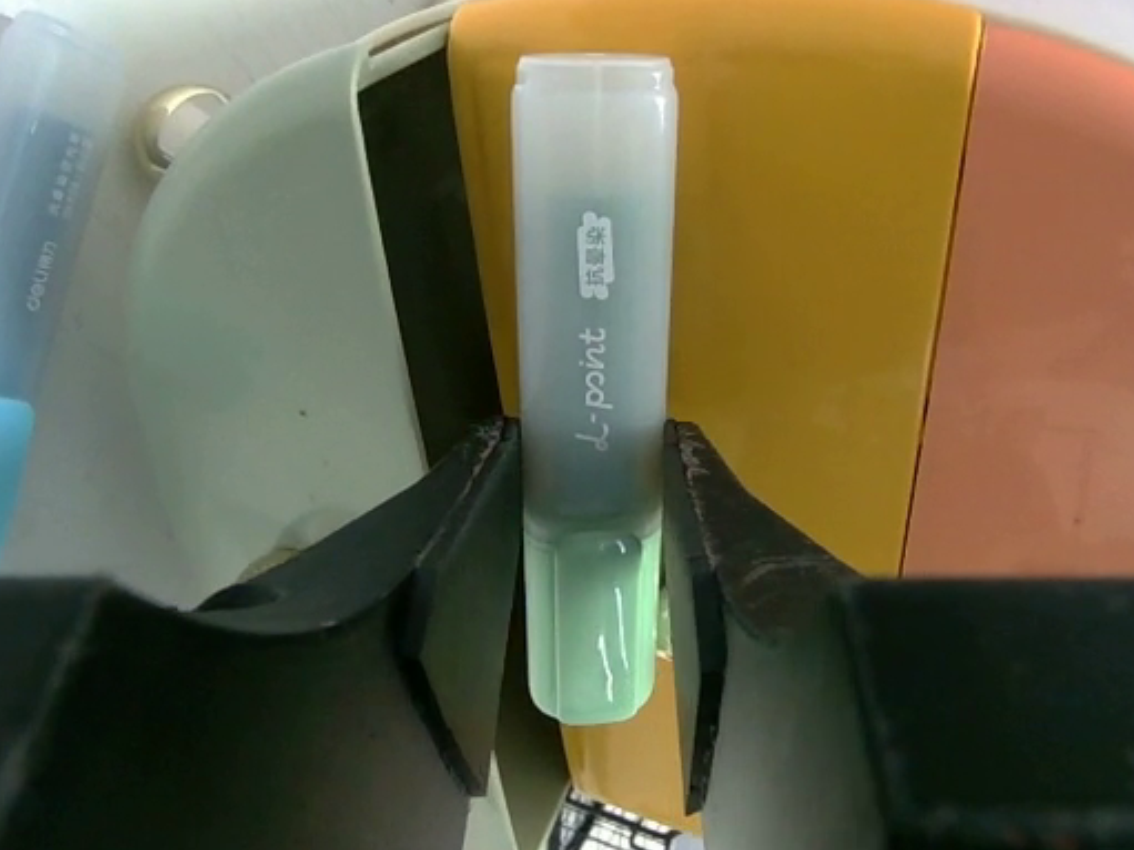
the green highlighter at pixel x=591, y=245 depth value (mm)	118
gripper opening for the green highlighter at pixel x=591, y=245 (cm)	2.1
